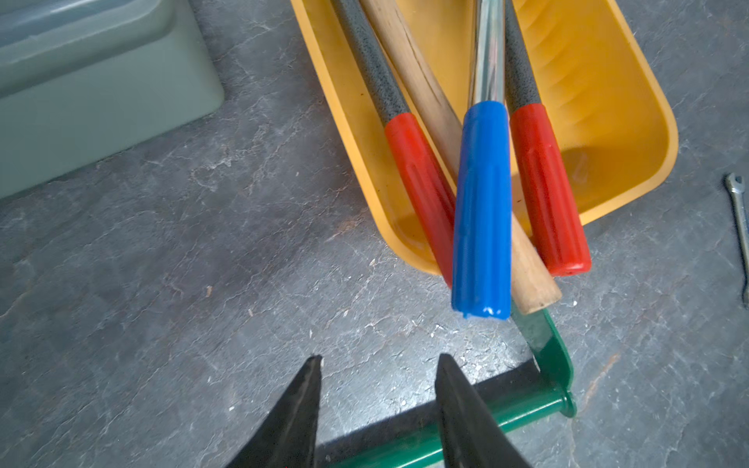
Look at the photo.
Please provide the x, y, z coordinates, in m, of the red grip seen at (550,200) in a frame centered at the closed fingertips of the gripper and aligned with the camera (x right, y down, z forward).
0.107, -0.067, 0.067
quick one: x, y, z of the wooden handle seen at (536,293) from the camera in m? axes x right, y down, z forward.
0.089, 0.034, 0.146
